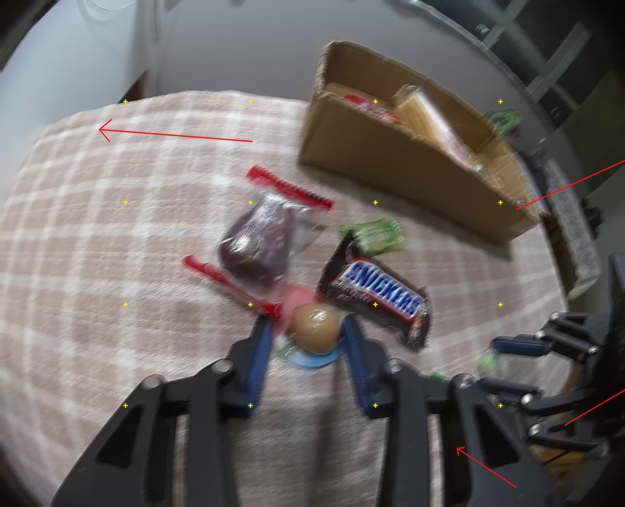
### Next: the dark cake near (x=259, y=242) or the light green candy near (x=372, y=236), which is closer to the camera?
dark cake

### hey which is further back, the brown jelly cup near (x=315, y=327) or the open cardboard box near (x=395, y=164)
open cardboard box

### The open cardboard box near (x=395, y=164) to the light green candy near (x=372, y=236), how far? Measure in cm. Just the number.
5.4

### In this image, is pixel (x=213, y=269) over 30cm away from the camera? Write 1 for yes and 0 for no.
0

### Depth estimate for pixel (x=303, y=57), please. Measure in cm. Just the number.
45.0

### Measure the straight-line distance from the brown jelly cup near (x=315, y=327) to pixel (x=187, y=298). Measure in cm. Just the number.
7.0

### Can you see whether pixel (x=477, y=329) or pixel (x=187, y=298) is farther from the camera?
pixel (x=477, y=329)

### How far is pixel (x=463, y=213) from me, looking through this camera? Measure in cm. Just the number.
18.2

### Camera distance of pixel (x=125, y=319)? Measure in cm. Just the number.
10.1

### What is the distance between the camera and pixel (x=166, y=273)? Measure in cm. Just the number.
11.8

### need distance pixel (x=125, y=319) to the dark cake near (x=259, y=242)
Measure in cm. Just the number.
8.8

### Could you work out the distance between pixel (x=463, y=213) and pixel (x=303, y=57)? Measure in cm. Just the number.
56.3

